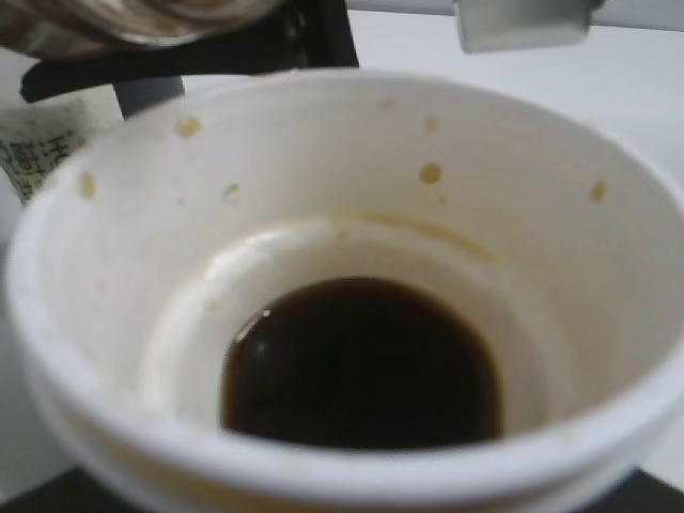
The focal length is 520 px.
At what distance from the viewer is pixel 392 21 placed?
564mm

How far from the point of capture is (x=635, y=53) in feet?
1.583

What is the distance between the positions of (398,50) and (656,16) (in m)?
0.275

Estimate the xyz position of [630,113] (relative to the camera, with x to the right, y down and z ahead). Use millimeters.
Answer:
(216, -93, 397)

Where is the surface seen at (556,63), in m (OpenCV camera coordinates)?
(0.190, -0.156, 0.471)

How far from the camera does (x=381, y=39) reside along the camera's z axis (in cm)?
52.7

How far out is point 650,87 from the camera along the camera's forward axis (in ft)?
1.413

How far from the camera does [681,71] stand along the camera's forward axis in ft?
1.483

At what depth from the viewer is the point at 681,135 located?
1.216 ft

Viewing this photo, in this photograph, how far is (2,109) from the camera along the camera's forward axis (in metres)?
0.212

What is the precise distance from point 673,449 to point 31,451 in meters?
0.244

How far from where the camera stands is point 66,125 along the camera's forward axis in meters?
0.221

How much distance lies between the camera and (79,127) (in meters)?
0.225

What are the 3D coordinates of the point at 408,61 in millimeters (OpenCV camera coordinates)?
(61, -163, 485)
